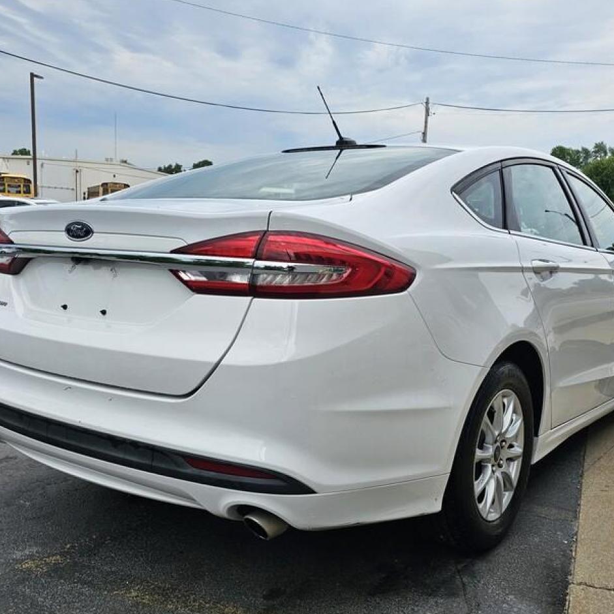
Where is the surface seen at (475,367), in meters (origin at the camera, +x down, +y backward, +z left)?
(0.21, -2.44, -0.58)

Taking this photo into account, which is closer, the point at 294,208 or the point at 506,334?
the point at 294,208

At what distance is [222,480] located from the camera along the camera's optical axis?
6.75 ft

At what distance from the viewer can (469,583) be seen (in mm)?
2566

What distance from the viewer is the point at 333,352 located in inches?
80.2

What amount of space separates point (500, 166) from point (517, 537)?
1585mm

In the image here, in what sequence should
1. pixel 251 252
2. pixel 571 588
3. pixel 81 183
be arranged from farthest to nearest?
pixel 81 183
pixel 571 588
pixel 251 252

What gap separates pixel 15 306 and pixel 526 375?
6.69ft

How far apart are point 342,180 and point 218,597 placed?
155 centimetres

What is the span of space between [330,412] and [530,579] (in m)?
1.17

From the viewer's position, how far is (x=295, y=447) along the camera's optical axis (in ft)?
6.65

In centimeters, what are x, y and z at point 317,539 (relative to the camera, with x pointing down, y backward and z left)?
(95, -290, -4)

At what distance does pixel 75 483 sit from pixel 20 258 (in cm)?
130

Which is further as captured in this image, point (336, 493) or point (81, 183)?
point (81, 183)

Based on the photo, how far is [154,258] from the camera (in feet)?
7.26

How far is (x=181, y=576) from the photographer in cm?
258

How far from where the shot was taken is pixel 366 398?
2.11 meters

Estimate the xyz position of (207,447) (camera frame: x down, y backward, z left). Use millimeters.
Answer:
(405, -2066, 288)

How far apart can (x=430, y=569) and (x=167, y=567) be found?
3.22 ft

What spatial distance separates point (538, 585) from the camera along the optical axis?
2.56 m

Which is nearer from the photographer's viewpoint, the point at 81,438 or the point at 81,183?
the point at 81,438

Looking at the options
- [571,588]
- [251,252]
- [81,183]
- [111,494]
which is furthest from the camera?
[81,183]

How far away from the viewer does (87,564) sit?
2657mm
